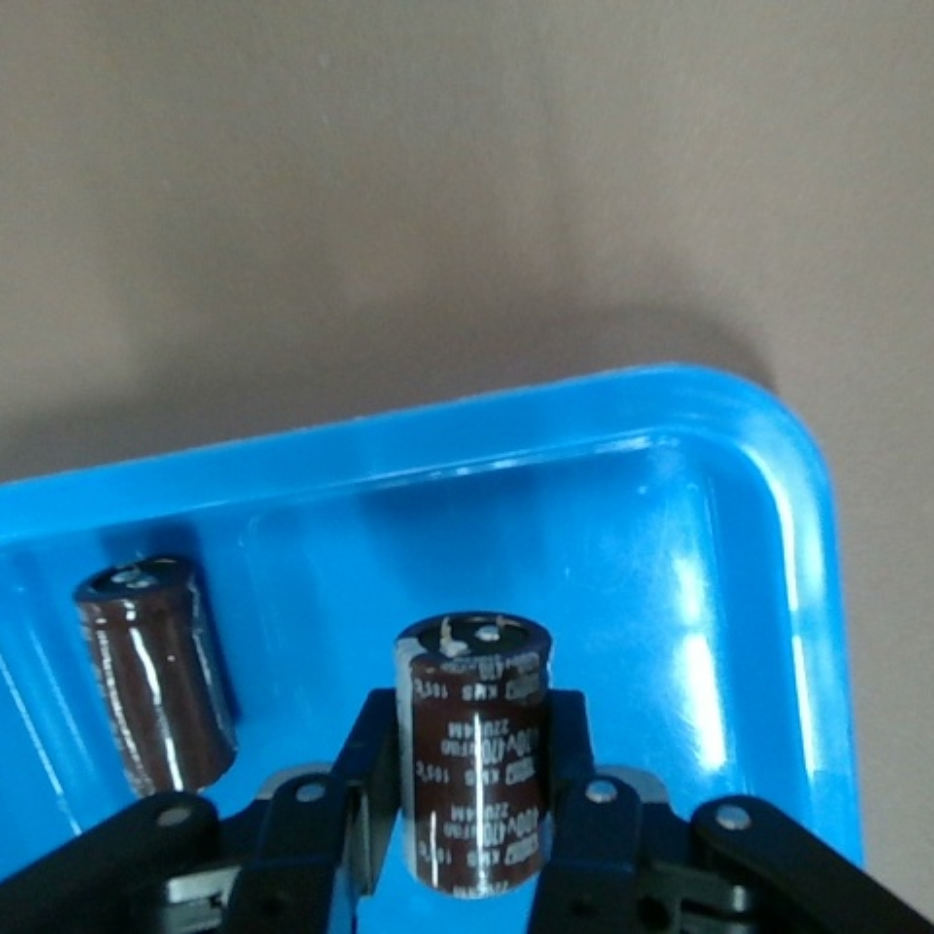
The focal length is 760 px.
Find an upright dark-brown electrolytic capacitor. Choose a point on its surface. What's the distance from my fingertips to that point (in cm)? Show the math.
Where the fingertips would meet: pixel (474, 760), depth: about 16.4 cm
Upright dark-brown electrolytic capacitor: pixel (473, 748), depth: about 13.6 cm
Forward = object depth - fingertip depth = 13.6 - 16.4 = -2.8 cm
Right of the fingertips: about 0.2 cm
Down from the fingertips: about -1.3 cm
Total distance = sqrt(forward^2 + right^2 + down^2) = sqrt((-2.8)^2 + 0.2^2 + (-1.3)^2) = 3.1 cm
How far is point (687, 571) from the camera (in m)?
0.202
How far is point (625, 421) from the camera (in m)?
0.158
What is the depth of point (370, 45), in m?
0.173
